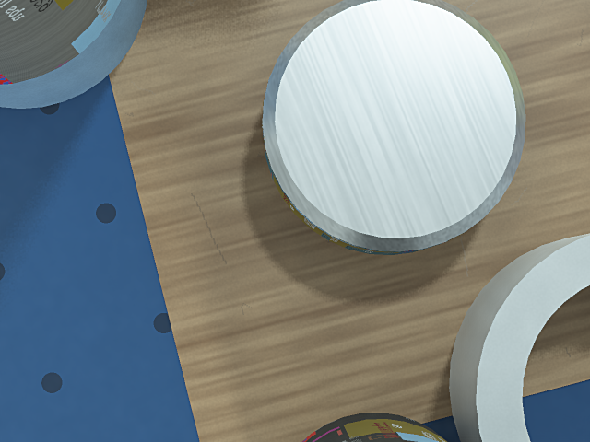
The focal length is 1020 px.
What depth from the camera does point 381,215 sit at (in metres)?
0.321

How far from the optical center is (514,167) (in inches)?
12.83

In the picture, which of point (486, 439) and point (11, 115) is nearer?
point (486, 439)

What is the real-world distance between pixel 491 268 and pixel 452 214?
4.3 cm

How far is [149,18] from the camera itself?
0.360 meters

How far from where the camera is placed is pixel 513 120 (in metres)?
0.324

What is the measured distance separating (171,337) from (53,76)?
0.097m

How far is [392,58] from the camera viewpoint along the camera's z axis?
1.066 feet

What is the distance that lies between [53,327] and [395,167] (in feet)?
0.430

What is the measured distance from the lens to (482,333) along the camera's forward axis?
31.3cm

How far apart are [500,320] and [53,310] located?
0.153 meters

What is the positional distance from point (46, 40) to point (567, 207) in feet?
0.609

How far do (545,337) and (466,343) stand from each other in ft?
0.125

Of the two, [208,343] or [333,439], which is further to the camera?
[208,343]

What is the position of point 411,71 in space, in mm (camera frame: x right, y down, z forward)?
(37, -48, 325)

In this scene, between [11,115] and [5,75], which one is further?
[11,115]

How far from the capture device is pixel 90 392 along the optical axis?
0.351m

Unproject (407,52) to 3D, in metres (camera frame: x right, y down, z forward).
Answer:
(0.036, -0.054, 0.325)

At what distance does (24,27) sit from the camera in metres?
0.272

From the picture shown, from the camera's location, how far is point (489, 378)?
0.305 m

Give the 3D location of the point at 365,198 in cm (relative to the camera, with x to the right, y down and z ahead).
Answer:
(2.2, -0.7, 32.1)
